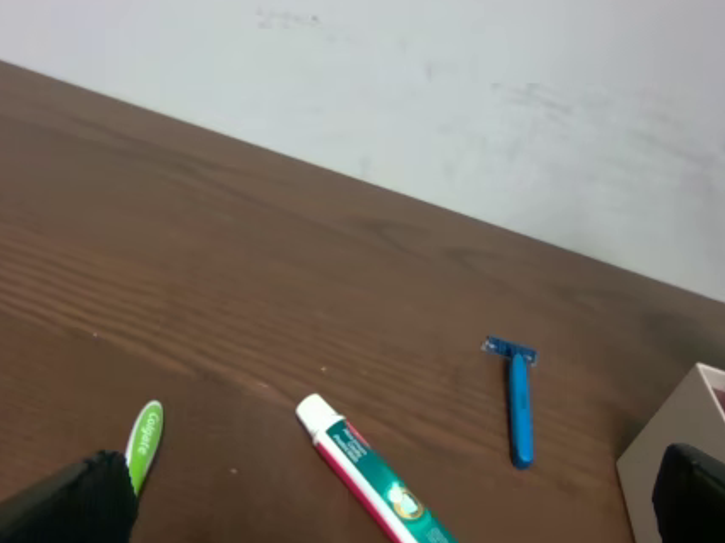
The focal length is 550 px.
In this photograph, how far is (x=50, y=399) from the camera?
27.9cm

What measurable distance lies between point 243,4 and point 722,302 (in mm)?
613

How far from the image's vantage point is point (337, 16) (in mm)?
540

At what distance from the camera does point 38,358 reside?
0.298 metres

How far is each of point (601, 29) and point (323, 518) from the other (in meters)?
0.483

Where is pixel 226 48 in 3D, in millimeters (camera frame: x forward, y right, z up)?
(573, -139, 229)

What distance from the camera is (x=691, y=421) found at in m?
0.290

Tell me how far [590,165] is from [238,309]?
39.6cm

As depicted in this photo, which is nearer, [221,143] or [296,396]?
[296,396]

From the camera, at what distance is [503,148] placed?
574mm

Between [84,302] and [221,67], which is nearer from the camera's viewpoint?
[84,302]

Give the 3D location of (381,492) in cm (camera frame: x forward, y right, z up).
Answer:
(26.4, 0.9, -10.7)

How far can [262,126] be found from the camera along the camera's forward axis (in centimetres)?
60.6

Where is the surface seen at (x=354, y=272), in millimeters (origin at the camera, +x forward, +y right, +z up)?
(454, -7, -1)

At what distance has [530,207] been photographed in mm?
600

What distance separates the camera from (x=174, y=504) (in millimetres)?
250

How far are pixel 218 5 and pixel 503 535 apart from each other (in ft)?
1.743

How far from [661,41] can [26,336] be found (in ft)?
1.832

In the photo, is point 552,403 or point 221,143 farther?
point 221,143

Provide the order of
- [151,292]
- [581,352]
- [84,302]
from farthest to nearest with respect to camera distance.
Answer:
[581,352] > [151,292] > [84,302]

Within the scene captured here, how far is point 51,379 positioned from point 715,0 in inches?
23.24

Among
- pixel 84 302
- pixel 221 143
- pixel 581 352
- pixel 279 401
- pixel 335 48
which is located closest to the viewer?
pixel 279 401

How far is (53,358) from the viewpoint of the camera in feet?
0.987
